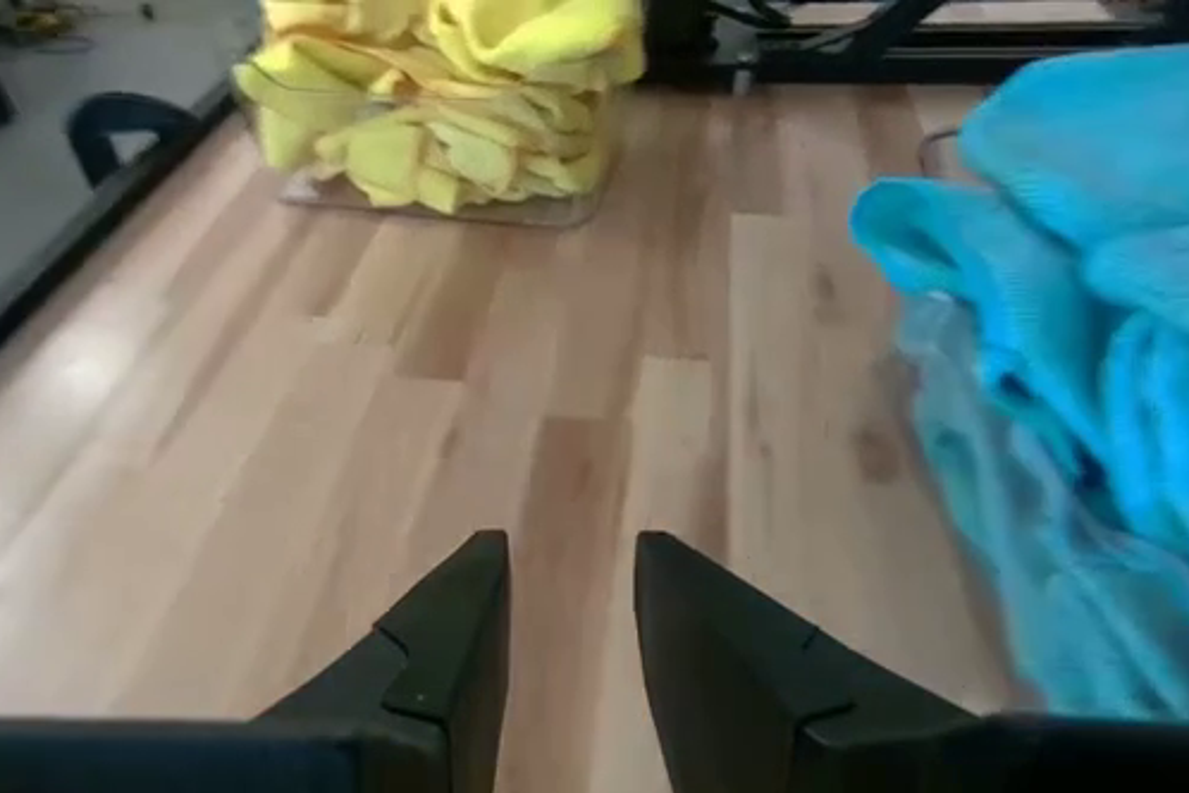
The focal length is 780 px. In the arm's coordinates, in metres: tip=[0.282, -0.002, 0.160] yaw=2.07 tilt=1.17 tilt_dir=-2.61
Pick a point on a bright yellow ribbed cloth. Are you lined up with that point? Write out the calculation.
Bright yellow ribbed cloth: at (426, 96)
Going straight down, the gripper lands: below the image
Error right in the image: about -0.065 m
Error up in the image: about 0.400 m
Image right, in the arm's axes = (cos(yaw), sin(yaw)) = (cos(2.07), sin(2.07)) = (-0.479, 0.878)
Image up, in the arm's axes = (-sin(yaw), cos(yaw)) = (-0.878, -0.479)
Move = error right * image right + error up * image up = -0.065 * (-0.479, 0.878) + 0.400 * (-0.878, -0.479) = (-0.320, -0.249) m
Goal = tip + move = (0.282, -0.002) + (-0.320, -0.249) = (-0.038, -0.251) m
Length of the move = sqrt((-0.320)^2 + (-0.249)^2) = 0.405 m
Lined up (within 0.02 m)? 0.405 >= 0.02, so no
